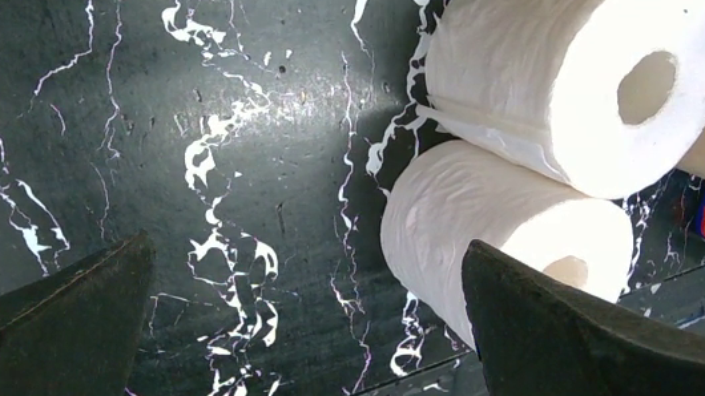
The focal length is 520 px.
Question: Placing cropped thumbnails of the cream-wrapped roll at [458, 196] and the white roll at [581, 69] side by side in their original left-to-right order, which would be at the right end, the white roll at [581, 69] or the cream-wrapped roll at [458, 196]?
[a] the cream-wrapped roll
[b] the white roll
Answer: b

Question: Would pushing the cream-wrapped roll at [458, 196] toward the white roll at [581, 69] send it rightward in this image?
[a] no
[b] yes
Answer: b

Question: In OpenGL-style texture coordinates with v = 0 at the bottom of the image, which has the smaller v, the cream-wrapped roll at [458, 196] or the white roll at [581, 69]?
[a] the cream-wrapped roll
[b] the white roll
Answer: a

